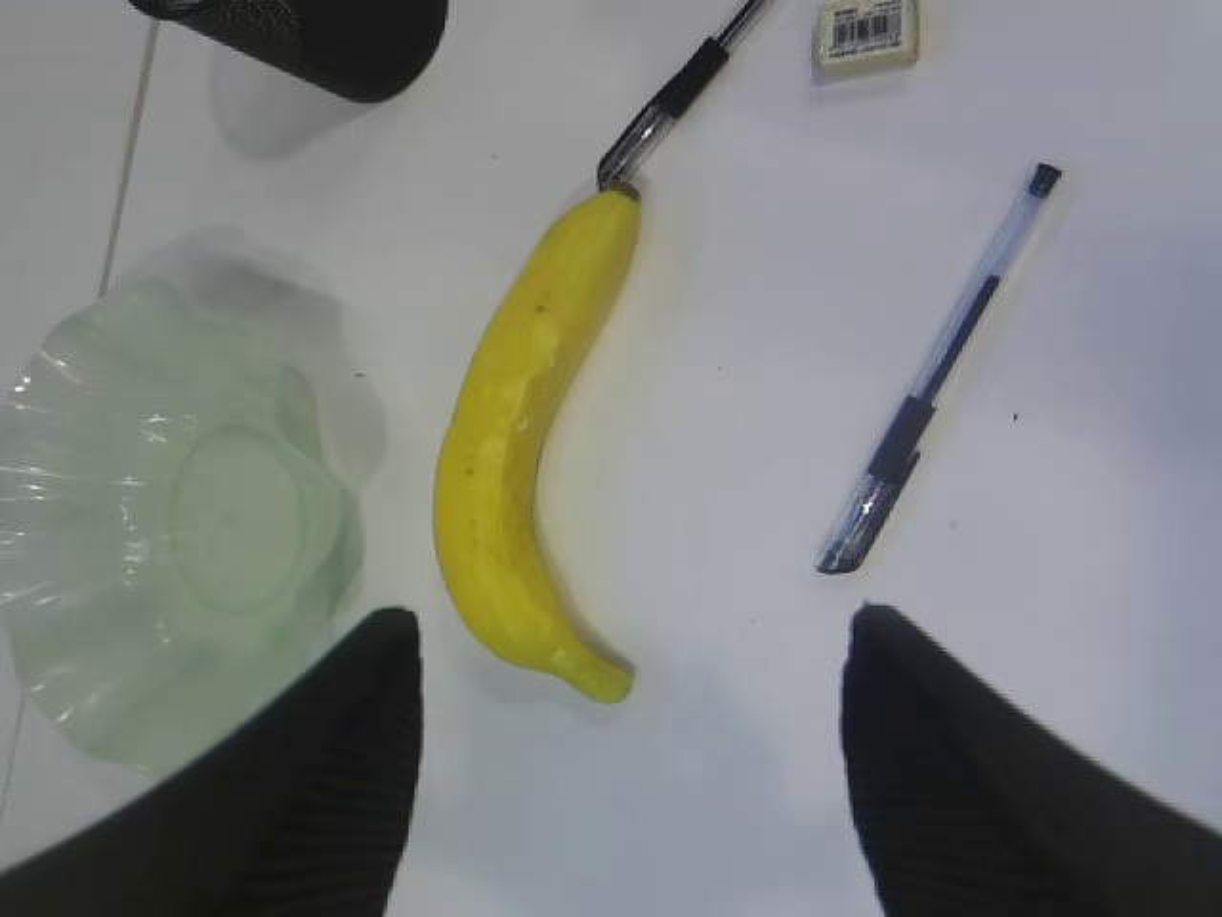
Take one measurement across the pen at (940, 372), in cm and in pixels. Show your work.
True size ~ 15.0 cm
Endpoints: (832, 574), (1051, 167)
Size in the image = sqrt((1051 - 832)**2 + (574 - 167)**2) = 462 px
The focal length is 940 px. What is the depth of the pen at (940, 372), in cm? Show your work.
Distance from the camera = focal length * true size / size in the image = 940 * 15.0 / 462 = 30.5 cm
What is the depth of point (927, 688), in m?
0.095
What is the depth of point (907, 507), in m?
0.324
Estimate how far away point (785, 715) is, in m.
0.344
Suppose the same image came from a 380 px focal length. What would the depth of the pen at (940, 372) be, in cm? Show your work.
Distance from the camera = focal length * true size / size in the image = 380 * 15.0 / 462 = 12.3 cm
